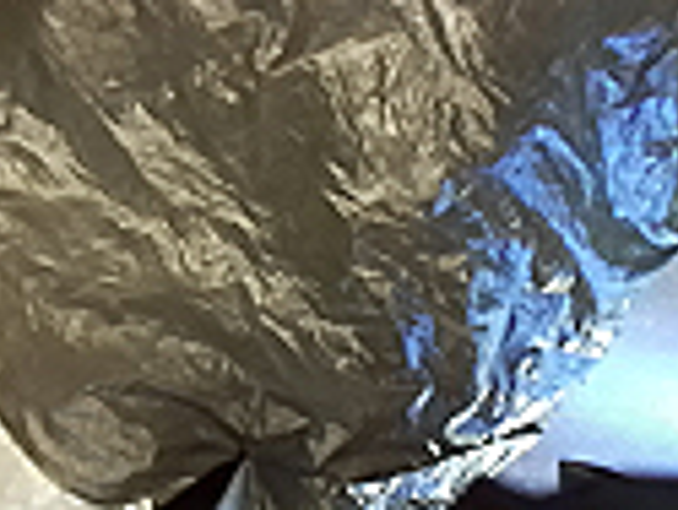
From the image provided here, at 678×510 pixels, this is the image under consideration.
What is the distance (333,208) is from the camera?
115 mm

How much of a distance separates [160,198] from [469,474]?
11.9 centimetres

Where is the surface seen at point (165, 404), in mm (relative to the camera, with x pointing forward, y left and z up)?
(112, 40, -34)

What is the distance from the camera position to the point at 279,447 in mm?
117

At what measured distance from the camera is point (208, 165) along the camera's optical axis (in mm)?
109

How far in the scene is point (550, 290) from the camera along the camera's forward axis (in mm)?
143

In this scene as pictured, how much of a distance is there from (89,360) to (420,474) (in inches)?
3.49

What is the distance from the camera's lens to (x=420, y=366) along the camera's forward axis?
0.12m

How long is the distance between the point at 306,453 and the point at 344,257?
48 millimetres

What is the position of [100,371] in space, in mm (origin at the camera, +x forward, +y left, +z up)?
(109, 54, -26)

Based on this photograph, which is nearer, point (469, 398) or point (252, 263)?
point (252, 263)

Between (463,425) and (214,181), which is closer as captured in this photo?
(214,181)

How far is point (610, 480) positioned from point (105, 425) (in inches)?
5.11

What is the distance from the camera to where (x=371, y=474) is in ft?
0.41

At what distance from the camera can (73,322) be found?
0.11 m

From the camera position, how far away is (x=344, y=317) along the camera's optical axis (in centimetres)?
11.7

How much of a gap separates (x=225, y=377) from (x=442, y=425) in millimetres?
59

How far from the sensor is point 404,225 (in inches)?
4.63

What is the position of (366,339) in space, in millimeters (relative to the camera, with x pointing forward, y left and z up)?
(118, -6, -20)

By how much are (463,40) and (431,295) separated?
2.41 inches
